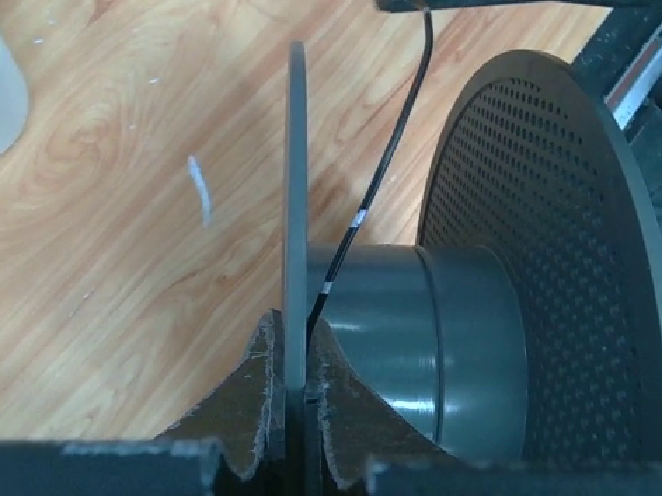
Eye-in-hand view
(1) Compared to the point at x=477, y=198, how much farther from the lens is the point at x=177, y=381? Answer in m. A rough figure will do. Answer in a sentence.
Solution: The front-to-back separation from the point at x=477, y=198 back to the point at x=177, y=381 is 0.10 m.
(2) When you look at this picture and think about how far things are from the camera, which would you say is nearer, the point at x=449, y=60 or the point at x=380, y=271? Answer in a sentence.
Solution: Of the point at x=449, y=60 and the point at x=380, y=271, the one in front from the camera's view is the point at x=380, y=271.
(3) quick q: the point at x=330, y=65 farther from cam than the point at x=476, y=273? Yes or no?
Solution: yes
